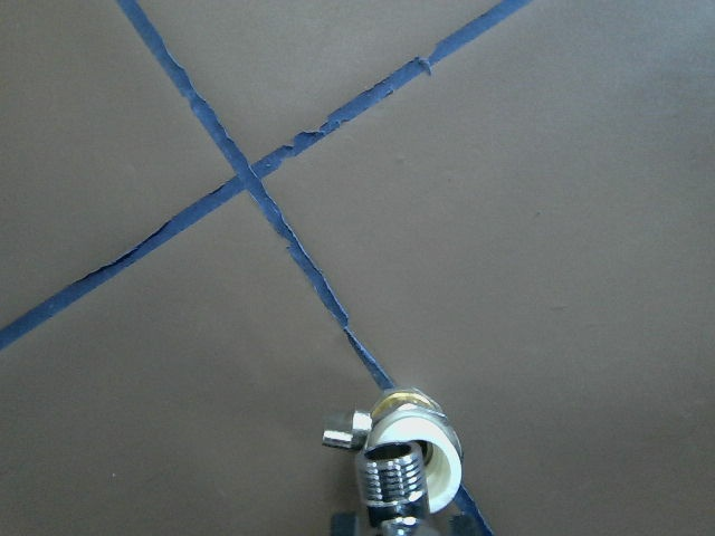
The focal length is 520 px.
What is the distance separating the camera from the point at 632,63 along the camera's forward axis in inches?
12.31

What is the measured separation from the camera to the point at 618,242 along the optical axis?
30.3 centimetres

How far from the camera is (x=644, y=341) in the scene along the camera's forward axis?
0.30 m

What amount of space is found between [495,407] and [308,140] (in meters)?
0.19

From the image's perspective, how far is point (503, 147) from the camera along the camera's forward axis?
0.31m

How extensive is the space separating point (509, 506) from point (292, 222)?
0.666 feet

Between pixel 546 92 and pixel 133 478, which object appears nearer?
pixel 133 478

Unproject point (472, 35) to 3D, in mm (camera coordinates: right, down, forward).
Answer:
(69, -141, 314)

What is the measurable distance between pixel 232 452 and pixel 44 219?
0.17m

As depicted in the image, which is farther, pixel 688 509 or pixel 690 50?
pixel 690 50

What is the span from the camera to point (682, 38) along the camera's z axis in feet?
1.03

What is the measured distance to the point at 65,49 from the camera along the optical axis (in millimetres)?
311

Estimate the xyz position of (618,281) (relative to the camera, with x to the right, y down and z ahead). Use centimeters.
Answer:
(15.1, 0.9, 30.1)

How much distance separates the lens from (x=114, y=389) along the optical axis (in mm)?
294

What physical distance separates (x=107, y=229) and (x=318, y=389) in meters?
0.15

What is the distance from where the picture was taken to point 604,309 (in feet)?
0.98

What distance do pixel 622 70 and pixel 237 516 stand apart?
345 millimetres

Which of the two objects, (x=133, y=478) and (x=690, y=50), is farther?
(x=690, y=50)

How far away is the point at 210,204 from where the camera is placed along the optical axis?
0.995ft

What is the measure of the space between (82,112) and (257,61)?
109 millimetres

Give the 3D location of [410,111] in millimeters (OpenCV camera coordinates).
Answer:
(31, -93, 309)
